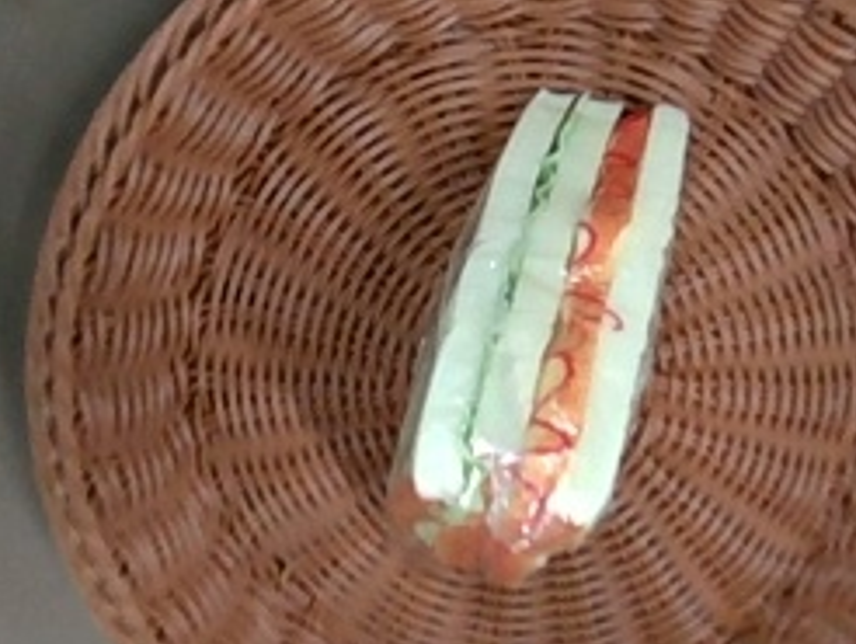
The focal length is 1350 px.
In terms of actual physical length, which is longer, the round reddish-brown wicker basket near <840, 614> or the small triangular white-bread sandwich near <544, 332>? the round reddish-brown wicker basket
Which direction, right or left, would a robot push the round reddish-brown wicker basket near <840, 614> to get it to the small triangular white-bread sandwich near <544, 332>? left
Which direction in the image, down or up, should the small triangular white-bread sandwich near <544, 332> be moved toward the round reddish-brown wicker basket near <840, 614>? down
